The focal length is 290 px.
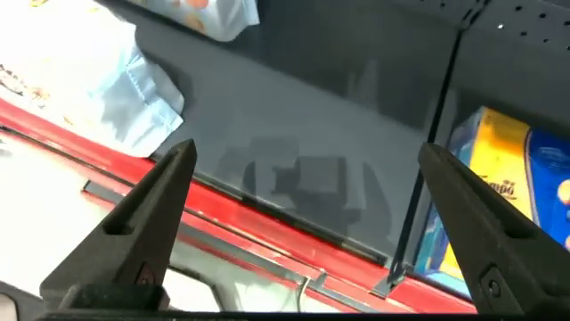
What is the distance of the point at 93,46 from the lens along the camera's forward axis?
18.7cm

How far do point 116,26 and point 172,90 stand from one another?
8.0cm

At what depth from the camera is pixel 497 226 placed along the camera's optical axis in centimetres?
7.9

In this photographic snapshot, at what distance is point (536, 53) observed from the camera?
0.336 m

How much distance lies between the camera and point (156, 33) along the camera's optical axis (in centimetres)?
32.9

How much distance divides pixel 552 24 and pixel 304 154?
303mm

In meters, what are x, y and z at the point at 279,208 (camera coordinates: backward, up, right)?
(-0.263, -0.042, -0.005)

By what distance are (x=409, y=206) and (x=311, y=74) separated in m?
0.166

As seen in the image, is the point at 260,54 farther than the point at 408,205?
Yes

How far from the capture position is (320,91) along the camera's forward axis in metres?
0.309

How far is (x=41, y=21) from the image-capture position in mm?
191

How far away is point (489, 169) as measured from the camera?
0.742 feet

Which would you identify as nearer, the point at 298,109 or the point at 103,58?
the point at 103,58

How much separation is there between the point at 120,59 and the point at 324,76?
0.197 meters

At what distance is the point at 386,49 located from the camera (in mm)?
332

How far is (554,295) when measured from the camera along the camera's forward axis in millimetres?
63

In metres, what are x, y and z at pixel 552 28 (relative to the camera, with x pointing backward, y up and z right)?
(-0.317, 0.143, 0.289)

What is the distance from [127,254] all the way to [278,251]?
221 millimetres

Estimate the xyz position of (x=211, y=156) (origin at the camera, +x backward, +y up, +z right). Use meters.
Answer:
(-0.279, 0.004, -0.069)

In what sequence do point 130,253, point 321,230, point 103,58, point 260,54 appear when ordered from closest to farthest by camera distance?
point 130,253 < point 103,58 < point 321,230 < point 260,54

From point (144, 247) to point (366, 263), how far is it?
0.700 feet

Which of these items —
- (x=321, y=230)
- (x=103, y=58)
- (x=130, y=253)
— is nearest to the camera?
(x=130, y=253)

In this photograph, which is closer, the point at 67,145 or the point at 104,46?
the point at 104,46
